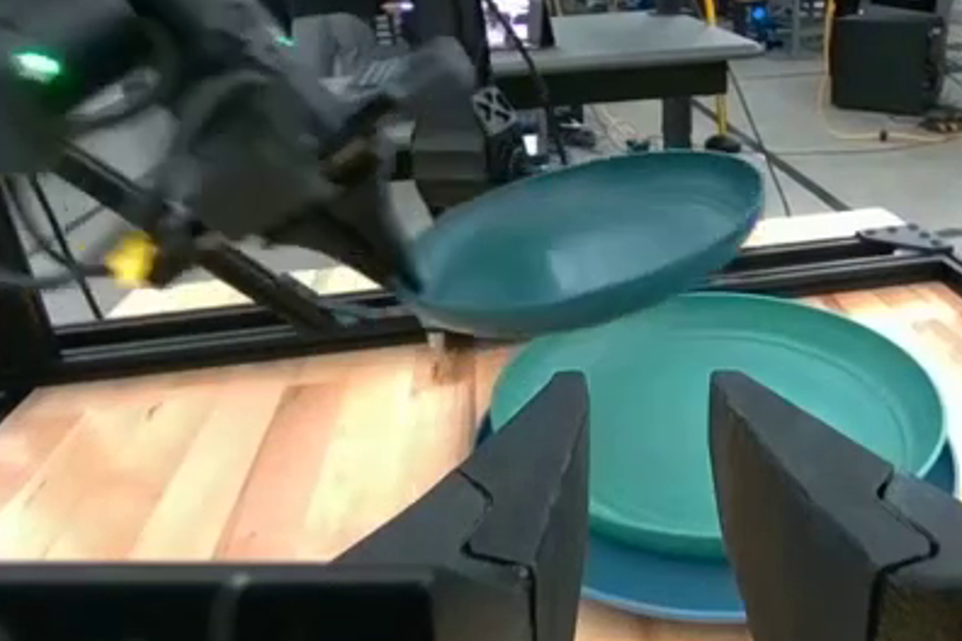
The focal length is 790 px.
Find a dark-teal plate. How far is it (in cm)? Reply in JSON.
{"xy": [591, 236], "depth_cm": 43.6}
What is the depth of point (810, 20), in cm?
519.2
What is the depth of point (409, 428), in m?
0.51
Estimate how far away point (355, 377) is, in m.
0.57
